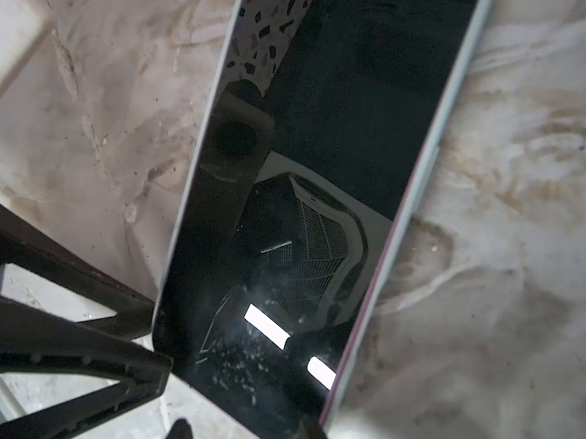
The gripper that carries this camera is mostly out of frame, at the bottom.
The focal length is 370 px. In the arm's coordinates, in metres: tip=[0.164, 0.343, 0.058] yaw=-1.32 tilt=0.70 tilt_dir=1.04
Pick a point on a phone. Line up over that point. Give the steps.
Phone: pixel (359, 17)
Spot straight below the gripper: (291, 390)
Offset right in the image ≈ 0.024 m
Offset up in the image ≈ 0.109 m
Image right, in the arm's axes = (cos(yaw), sin(yaw)) = (cos(-1.32), sin(-1.32)) = (0.248, -0.969)
Image up, in the arm's axes = (-sin(yaw), cos(yaw)) = (0.969, 0.248)
Move = offset right × image right + offset up × image up = 0.024 × (0.248, -0.969) + 0.109 × (0.969, 0.248) = (0.112, 0.004) m
Goal = tip + move = (0.164, 0.343) + (0.112, 0.004) = (0.276, 0.347) m
Distance to move = √(0.112² + 0.004²) = 0.112 m
Already lined up (within 0.02 m)? 0.112 ≥ 0.02, so no
